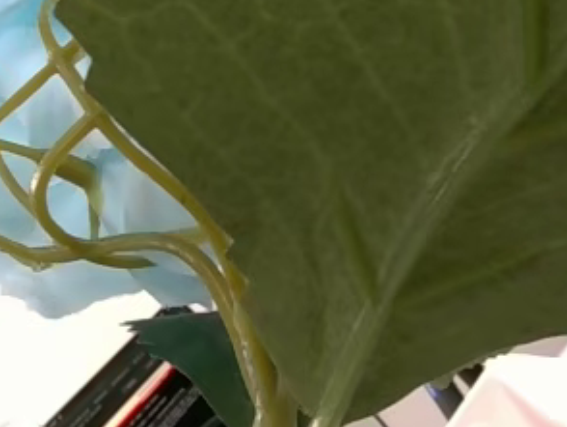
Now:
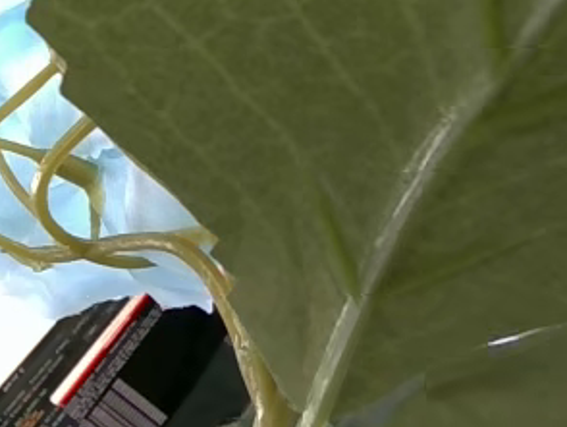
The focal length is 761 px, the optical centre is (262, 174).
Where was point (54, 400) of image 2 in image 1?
out of view
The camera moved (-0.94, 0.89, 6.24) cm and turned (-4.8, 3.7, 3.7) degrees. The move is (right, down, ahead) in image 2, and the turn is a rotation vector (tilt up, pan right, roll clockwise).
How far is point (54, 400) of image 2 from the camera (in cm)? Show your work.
Same point in image 1: out of view, so can't triangulate
Depth by eye ~ 187.5 cm
